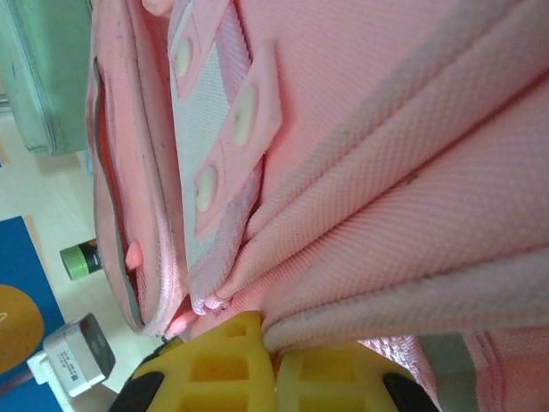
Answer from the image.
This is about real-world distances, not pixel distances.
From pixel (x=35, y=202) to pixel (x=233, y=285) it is 778 mm.
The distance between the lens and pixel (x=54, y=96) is 397 mm.
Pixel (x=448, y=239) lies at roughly 49 mm from the camera.
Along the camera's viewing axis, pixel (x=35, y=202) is 708 mm out.
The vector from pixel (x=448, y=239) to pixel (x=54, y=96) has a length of 464 mm.
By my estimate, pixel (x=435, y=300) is 50 mm from the camera.
